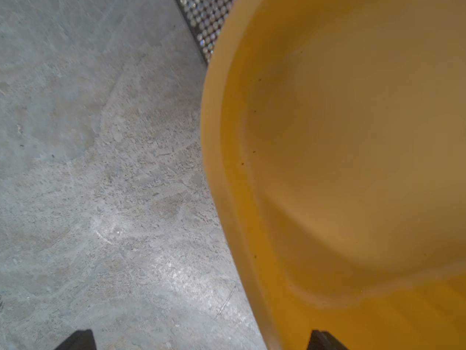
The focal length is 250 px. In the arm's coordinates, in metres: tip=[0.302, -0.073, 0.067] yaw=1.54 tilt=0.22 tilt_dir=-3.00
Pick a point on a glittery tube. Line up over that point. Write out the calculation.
Glittery tube: pixel (207, 2)
Where the gripper would land: (206, 261)
Error right in the image ≈ 0.000 m
Error up in the image ≈ 0.128 m
Image right, in the arm's axes = (cos(yaw), sin(yaw)) = (cos(1.54), sin(1.54)) = (0.031, 1.000)
Image up, in the arm's axes = (-sin(yaw), cos(yaw)) = (-1.000, 0.031)
Move = error right × image right + error up × image up = 0.000 × (0.031, 1.000) + 0.128 × (-1.000, 0.031) = (-0.128, 0.004) m
Target = tip + move = (0.302, -0.073) + (-0.128, 0.004) = (0.174, -0.069) m
Distance to move = √((-0.128)² + 0.004²) = 0.128 m
Lined up before moving (within 0.02 m)? 0.128 ≥ 0.02, so no
